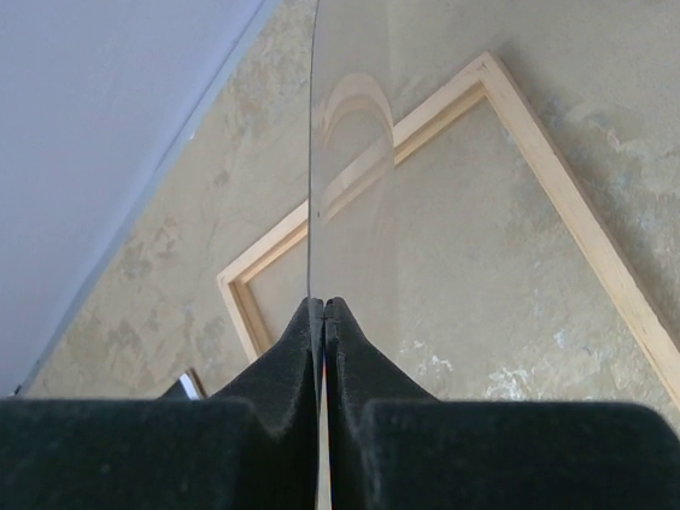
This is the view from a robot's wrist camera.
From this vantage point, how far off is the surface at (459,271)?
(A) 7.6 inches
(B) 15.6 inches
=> B
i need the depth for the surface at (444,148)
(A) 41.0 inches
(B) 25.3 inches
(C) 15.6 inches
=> C
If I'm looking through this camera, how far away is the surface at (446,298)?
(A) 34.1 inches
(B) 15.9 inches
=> B
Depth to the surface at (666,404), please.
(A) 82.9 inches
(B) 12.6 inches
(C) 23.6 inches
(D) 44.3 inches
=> B
